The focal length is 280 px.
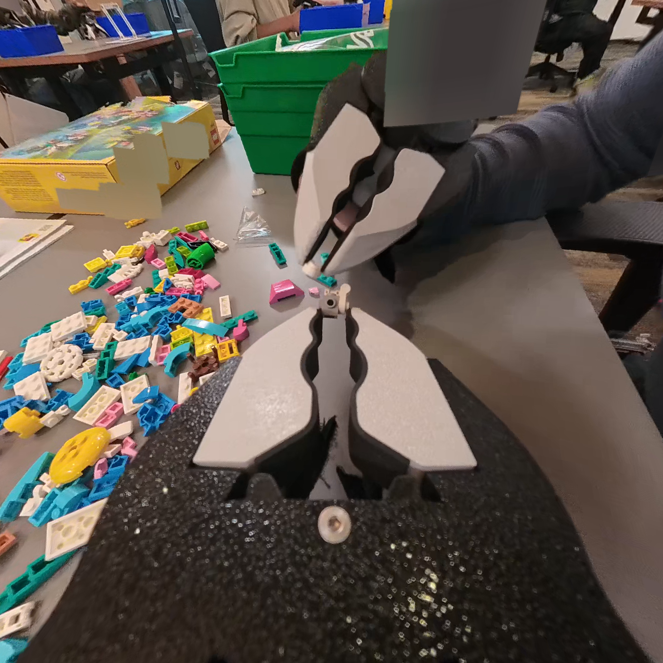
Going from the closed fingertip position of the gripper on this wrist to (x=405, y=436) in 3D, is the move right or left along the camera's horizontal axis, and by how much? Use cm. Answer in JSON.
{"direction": "right", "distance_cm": 1.8}

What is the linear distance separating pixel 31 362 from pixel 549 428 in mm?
350

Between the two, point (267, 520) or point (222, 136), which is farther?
point (222, 136)

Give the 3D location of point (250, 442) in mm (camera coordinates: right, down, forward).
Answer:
(-20, 27, 68)

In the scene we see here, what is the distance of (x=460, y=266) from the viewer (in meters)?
0.254

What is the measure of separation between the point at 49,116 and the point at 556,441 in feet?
9.425

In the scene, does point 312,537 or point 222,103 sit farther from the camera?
point 222,103

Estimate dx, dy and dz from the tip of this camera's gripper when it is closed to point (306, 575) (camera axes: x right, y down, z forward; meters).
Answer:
(-0.004, 0.047, -0.100)

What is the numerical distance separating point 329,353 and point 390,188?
0.112m

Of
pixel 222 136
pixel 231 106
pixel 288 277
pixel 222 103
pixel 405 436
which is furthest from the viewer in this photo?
pixel 222 103

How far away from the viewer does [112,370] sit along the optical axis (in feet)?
0.648

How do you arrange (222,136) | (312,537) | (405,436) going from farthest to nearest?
1. (222,136)
2. (405,436)
3. (312,537)

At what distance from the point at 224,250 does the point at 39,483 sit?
0.224 meters

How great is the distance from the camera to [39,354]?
204 mm

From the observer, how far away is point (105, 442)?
0.160 meters

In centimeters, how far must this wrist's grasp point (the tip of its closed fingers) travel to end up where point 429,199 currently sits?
7.9

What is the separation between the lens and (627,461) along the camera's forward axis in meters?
0.147

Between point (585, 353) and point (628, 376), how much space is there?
0.97 inches

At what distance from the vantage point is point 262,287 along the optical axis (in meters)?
0.252

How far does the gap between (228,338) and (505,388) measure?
19.5 cm

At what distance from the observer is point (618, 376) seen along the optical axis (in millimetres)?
177

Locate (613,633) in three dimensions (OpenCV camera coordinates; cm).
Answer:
(4.2, 4.5, 4.1)

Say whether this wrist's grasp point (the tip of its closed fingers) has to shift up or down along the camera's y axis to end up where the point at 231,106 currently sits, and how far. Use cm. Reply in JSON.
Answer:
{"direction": "up", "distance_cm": 27.1}

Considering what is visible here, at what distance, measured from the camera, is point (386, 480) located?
7.1 centimetres

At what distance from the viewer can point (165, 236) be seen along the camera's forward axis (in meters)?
0.301

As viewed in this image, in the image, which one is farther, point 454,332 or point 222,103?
point 222,103

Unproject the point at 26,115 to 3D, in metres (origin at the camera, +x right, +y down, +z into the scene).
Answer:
(-1.857, -1.319, 1.695)
